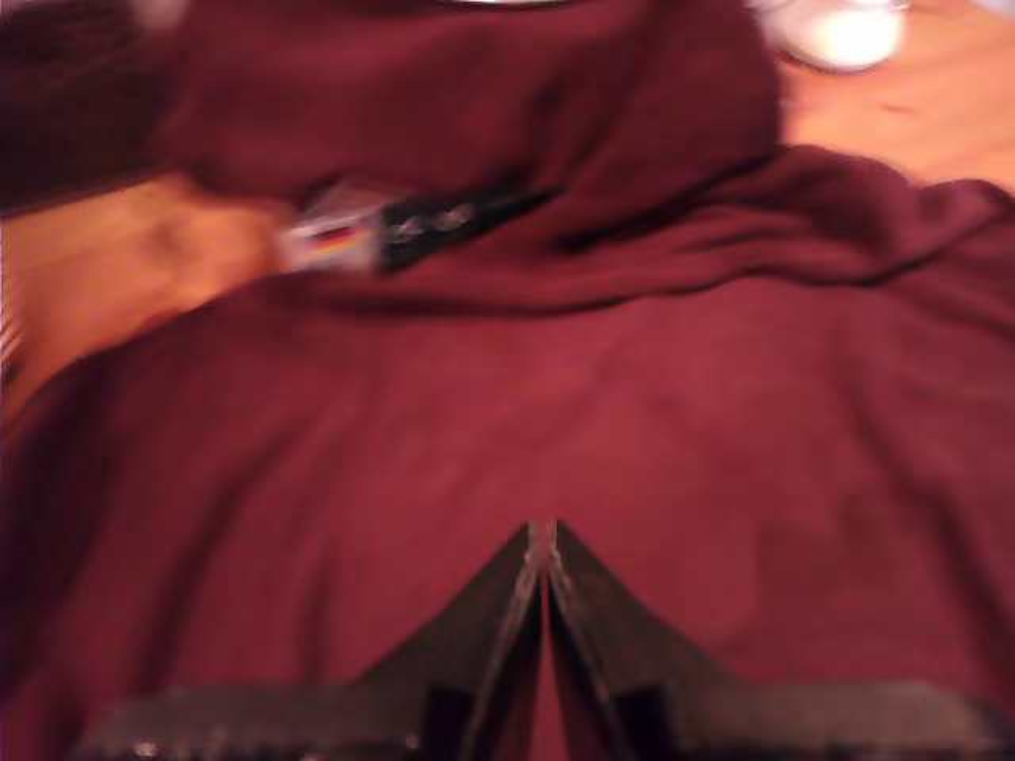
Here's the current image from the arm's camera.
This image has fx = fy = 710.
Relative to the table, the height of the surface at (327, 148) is 0.070m.
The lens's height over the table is 0.292m.
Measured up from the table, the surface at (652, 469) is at 0.000m.
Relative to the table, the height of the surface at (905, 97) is 0.000m.
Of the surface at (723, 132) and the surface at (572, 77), the surface at (572, 77) is higher.
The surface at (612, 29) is 0.115m above the table.
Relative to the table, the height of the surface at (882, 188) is 0.047m.
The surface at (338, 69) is 0.098m above the table.
